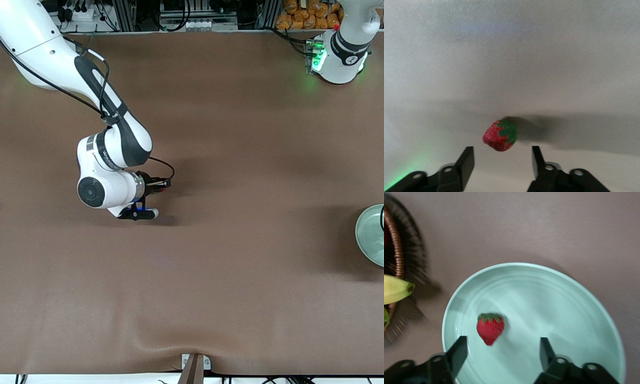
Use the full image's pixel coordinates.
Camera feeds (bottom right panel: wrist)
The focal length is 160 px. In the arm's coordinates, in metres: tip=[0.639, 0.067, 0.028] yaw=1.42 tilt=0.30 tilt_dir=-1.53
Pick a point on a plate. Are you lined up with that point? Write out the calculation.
Plate: pixel (552, 308)
Spot straight below the gripper: (511, 337)
Offset right in the image: about 0.048 m
Offset up in the image: about 0.041 m
Image right, in the arm's axes = (cos(yaw), sin(yaw)) = (cos(1.42), sin(1.42)) = (0.150, 0.989)
Image up, in the arm's axes = (-sin(yaw), cos(yaw)) = (-0.989, 0.150)
Move = offset right * image right + offset up * image up = 0.048 * (0.150, 0.989) + 0.041 * (-0.989, 0.150) = (-0.033, 0.054) m
Target = tip + move = (0.639, 0.067) + (-0.033, 0.054) = (0.606, 0.121) m
Length of the move = sqrt((-0.033)^2 + 0.054^2) = 0.063 m
Lined up (within 0.02 m)? 0.063 >= 0.02, so no
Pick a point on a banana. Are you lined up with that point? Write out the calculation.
Banana: pixel (396, 289)
Spot straight below the gripper: (511, 337)
Offset right in the image: about -0.111 m
Offset up in the image: about 0.065 m
Image right, in the arm's axes = (cos(yaw), sin(yaw)) = (cos(1.42), sin(1.42)) = (0.150, 0.989)
Image up, in the arm's axes = (-sin(yaw), cos(yaw)) = (-0.989, 0.150)
Move = offset right * image right + offset up * image up = -0.111 * (0.150, 0.989) + 0.065 * (-0.989, 0.150) = (-0.081, -0.100) m
Target = tip + move = (0.639, 0.067) + (-0.081, -0.100) = (0.558, -0.033) m
Length of the move = sqrt((-0.081)^2 + (-0.100)^2) = 0.129 m
Lined up (within 0.02 m)? 0.129 >= 0.02, so no
